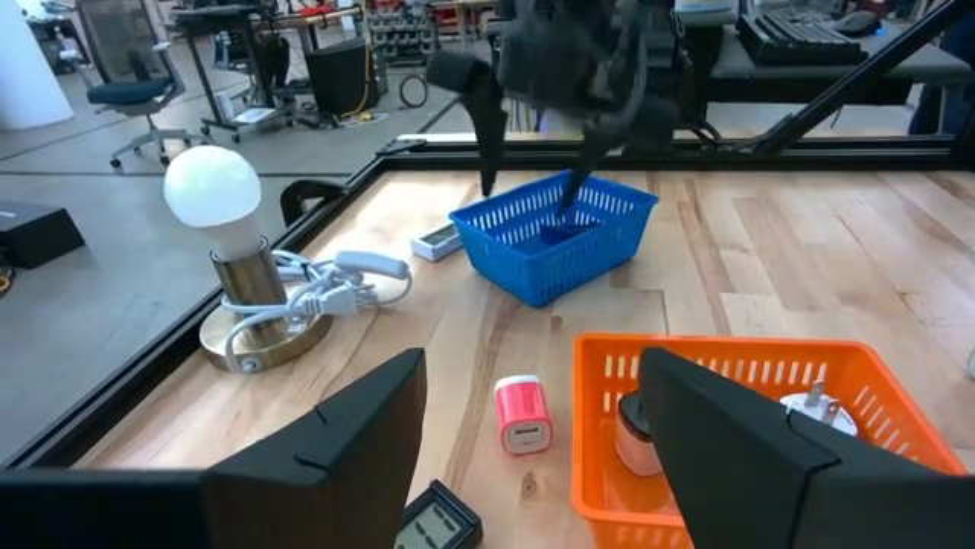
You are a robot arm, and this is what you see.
At what distance from the camera does the small black clock appear (inches)?
Approximately 9.2 inches.
How far must the arm move sideways so the gripper is aligned with the orange tray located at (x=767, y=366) (inches)?
It comes to 5.4 inches right.
My fingers vs the small black clock: how far apart, left to right (inches)?
1.3 inches left, roughly.
Along the approach direction, how far is the orange tray past the fingertips (inches)?
5.3 inches more.
